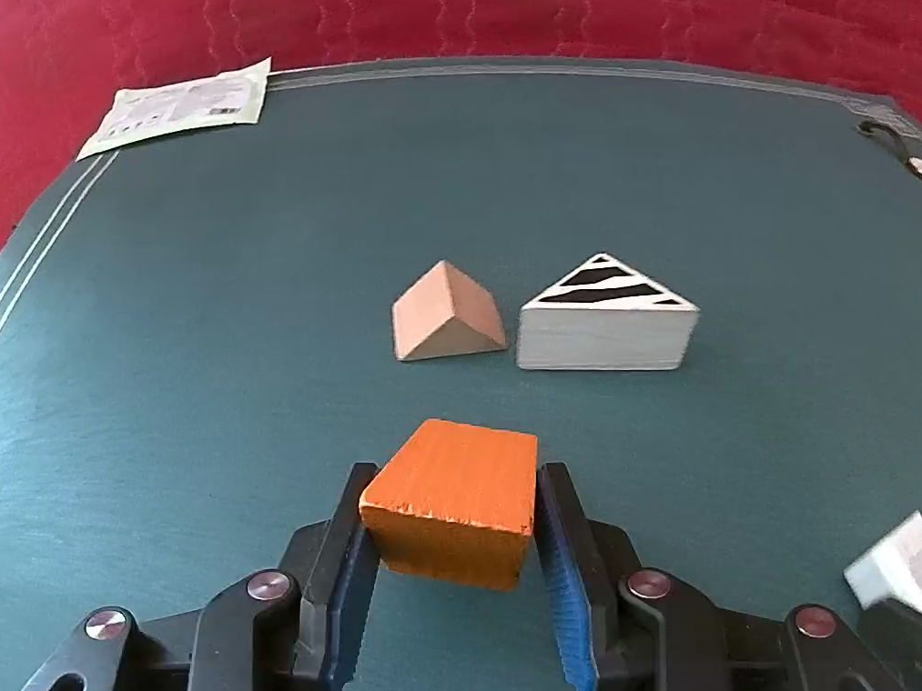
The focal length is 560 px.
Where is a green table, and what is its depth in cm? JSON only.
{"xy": [143, 384], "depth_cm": 18.8}
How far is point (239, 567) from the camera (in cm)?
14.2
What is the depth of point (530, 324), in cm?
17.7
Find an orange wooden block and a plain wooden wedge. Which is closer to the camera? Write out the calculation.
Orange wooden block: at (456, 497), depth ≈ 9.5 cm
Plain wooden wedge: at (449, 313), depth ≈ 18.5 cm
Compare the depths: 9.5 < 18.5
Closer to the camera: orange wooden block
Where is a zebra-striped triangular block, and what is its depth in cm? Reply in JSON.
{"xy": [602, 317], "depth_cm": 17.4}
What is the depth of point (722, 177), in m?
0.29
